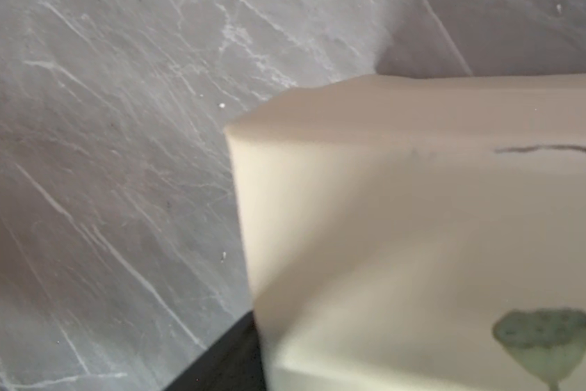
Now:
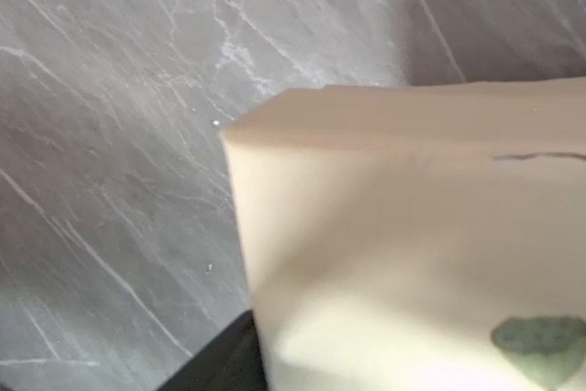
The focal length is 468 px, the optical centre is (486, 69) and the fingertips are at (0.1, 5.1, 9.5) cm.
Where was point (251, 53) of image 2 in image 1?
[249, 32]
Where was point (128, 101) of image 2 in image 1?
[144, 96]
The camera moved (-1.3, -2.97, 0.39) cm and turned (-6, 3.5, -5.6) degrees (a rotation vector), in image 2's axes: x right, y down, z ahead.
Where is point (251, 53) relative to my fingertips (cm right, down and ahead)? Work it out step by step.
Match in image 1: (249, 32)
Lens distortion: small
With the camera's turn undone = (249, 32) rotated by (6, -3.5, 5.6) degrees = (215, -46)
Parallax in y = -46 − 53 = -99 px
Pixels from centre = -46 − 69 = -115 px
Depth = (focal length × move down − pixels from centre × move ahead) / parallax = (468 × (-2.97) − (-115) × 0.39) / (-99) = (-1389.96 − (-44.85)) / (-99) = -1345.11 / (-99) = 13.6 cm
Right of the camera = (x − centre x) × depth / focal length = (251 − 486) × 13.6 / 468 = -6.8 cm
Down from the camera = (y − centre y) × depth / focal length = (53 − 69) × 13.6 / 468 = -0.5 cm
From the fingertips = (right, down, depth) − fingertips = (-6.8, -0.5, 13.6) − (0.1, 5.1, 9.5) = (-6.9, -5.6, 4.1) cm
If I closed now, would that point be between the fingertips? no
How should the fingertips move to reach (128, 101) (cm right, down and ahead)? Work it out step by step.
Match in image 1: (144, 96)
Lens distortion: small
With the camera's turn undone = (144, 96) rotated by (6, -3.5, 5.6) degrees = (98, 10)
Parallax in y = 10 − 101 = -91 px
Pixels from centre = 10 − 69 = -59 px
Depth = (focal length × move down − pixels from centre × move ahead) / parallax = (468 × (-2.97) − (-59) × 0.39) / (-91) = (-1389.96 − (-23.01)) / (-91) = -1366.95 / (-91) = 15.0 cm
Right of the camera = (x − centre x) × depth / focal length = (128 − 486) × 15.0 / 468 = -11.5 cm
Down from the camera = (y − centre y) × depth / focal length = (101 − 69) × 15.0 / 468 = 1.0 cm
From the fingertips = (right, down, depth) − fingertips = (-11.5, 1.0, 15.0) − (0.1, 5.1, 9.5) = (-11.6, -4.1, 5.5) cm
If I closed now, would that point be between the fingertips? no
